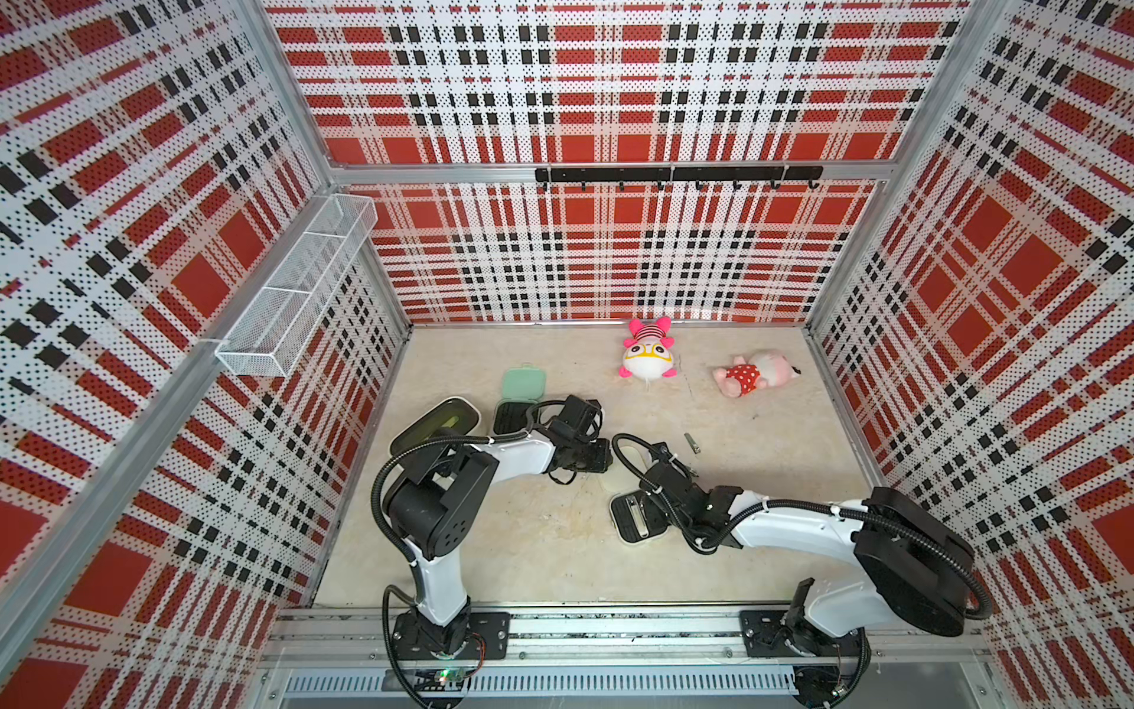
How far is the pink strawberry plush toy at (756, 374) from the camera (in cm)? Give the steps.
Edges: (715, 382), (796, 365)
True size ≈ 20.3 cm
Size in the image = sqrt((796 - 715)^2 + (382 - 365)^2) = 83 px
Focal length ≈ 430 px
Distance = focal length * true size / size in the image = 430 * 20.3 / 83 = 105.2 cm
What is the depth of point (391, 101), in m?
0.820
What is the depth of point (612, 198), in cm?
98.6
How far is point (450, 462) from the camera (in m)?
0.553
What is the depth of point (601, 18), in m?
0.722
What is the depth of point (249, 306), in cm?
67.2
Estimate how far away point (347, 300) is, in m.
1.016
